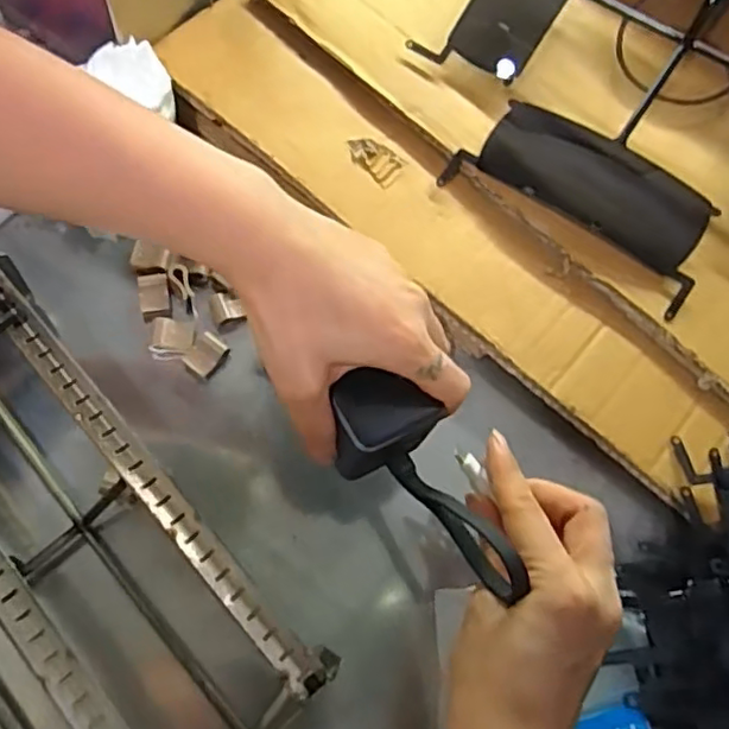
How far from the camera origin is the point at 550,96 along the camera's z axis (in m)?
0.512

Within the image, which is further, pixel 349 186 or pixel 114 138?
pixel 349 186

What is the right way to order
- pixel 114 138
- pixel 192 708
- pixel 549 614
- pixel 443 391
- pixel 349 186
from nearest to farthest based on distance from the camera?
1. pixel 114 138
2. pixel 549 614
3. pixel 443 391
4. pixel 192 708
5. pixel 349 186

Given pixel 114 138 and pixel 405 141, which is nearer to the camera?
pixel 114 138

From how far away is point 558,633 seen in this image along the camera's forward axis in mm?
309

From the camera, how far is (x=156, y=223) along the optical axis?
29.7 centimetres

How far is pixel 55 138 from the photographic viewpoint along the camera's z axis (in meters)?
0.270

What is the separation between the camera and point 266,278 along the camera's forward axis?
0.315 metres

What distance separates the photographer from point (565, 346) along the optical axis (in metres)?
0.466

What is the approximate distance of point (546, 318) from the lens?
47.0 centimetres

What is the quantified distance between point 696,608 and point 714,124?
1.107ft

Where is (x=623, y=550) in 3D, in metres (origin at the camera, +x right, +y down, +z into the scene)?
(0.153, 0.109, 0.441)

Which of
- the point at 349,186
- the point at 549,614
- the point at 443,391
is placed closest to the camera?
the point at 549,614

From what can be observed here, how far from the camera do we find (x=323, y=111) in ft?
1.669

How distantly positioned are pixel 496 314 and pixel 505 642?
0.216 meters

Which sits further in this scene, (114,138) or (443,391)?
(443,391)

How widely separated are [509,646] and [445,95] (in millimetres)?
369

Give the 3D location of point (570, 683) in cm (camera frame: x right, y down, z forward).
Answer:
(8.5, 13.3, 31.2)

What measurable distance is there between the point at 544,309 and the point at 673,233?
0.111 metres

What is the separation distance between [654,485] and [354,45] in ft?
1.201

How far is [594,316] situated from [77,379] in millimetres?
326

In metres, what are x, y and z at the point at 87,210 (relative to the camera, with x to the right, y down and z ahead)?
(-0.119, -0.066, 0.295)

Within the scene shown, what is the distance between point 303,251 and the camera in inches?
12.45
